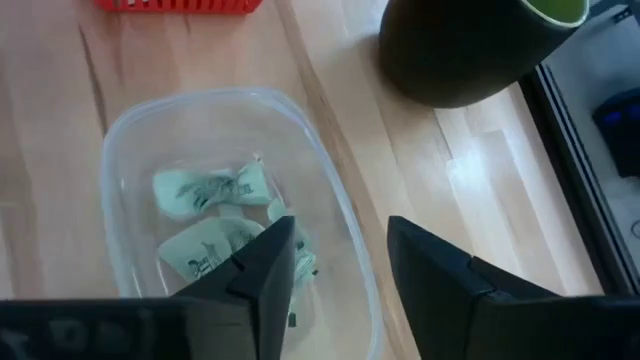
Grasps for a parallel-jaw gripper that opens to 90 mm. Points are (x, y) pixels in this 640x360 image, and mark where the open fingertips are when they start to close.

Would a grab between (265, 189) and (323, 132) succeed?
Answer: Yes

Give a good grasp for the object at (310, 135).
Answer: [[300, 197], [334, 163]]

